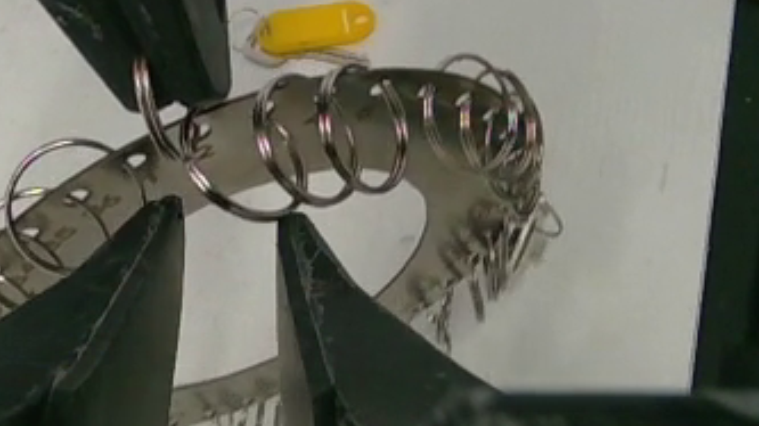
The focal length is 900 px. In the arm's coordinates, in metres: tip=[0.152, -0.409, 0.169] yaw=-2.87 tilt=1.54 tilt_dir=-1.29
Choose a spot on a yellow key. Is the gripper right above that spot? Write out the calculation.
Yellow key: at (292, 33)
Where the gripper would land: (225, 227)
Error right in the picture ≈ -0.011 m, ignoring height (the point only appears right of the landing spot because of the viewpoint)
Error up in the picture ≈ 0.175 m
Picture right, in the arm's axes = (cos(yaw), sin(yaw)) = (cos(-2.87), sin(-2.87)) = (-0.963, -0.268)
Picture up, in the arm's axes = (-sin(yaw), cos(yaw)) = (0.268, -0.963)
Move = error right × picture right + error up × picture up = -0.011 × (-0.963, -0.268) + 0.175 × (0.268, -0.963) = (0.057, -0.166) m
New position = tip + move = (0.152, -0.409) + (0.057, -0.166) = (0.209, -0.575) m
Distance to move = √(0.057² + (-0.166)²) = 0.176 m
Lined up (within 0.02 m)? 0.176 ≥ 0.02, so no
